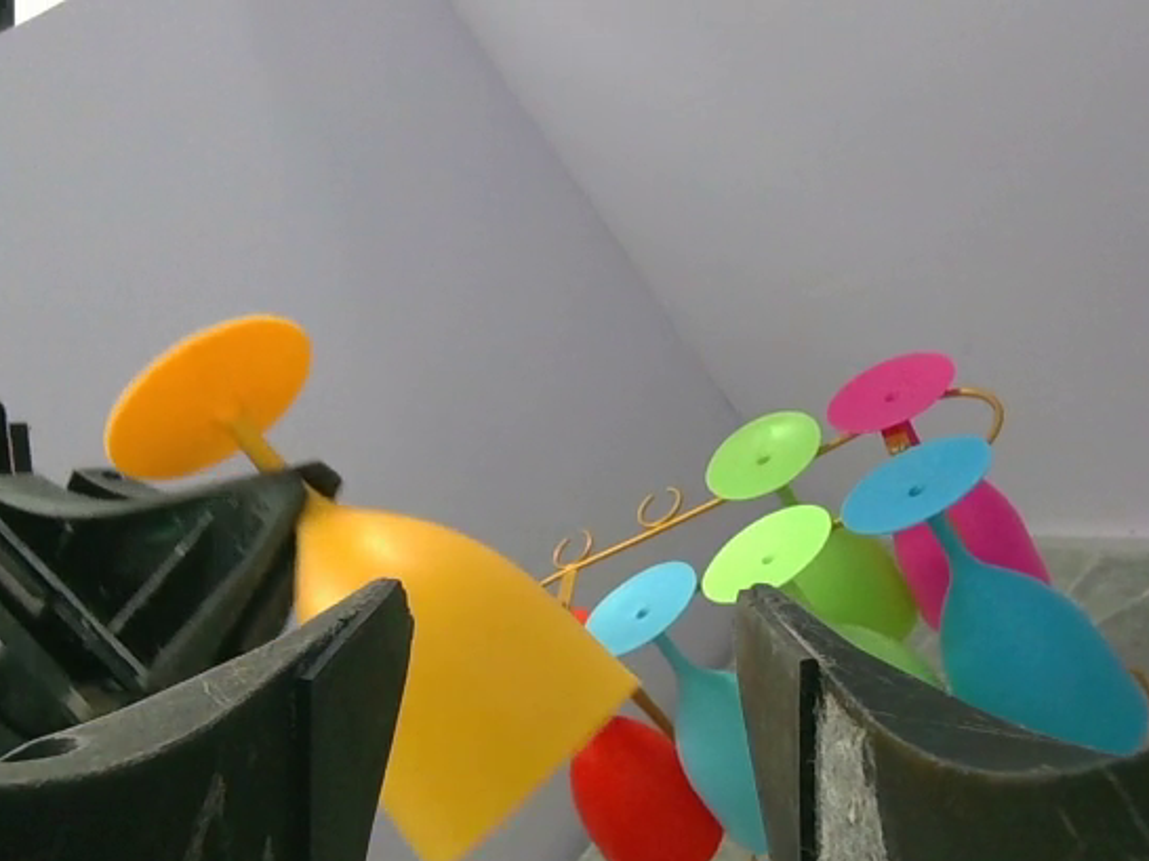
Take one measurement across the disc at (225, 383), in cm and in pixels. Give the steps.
Real size ≈ 7.3 cm
Opposite edges: (113, 464), (300, 329)
Size in the image = √((300 − 113)² + (464 − 329)²) = 231 px
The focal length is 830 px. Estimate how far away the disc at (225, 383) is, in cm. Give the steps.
Distance = focal length × real size / size in the image = 830 × 7.3 / 231 = 26.2 cm
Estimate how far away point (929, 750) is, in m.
0.07
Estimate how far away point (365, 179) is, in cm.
77.5
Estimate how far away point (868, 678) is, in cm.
9.5
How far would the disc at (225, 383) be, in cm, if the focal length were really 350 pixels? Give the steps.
Distance = focal length × real size / size in the image = 350 × 7.3 / 231 = 11.1 cm
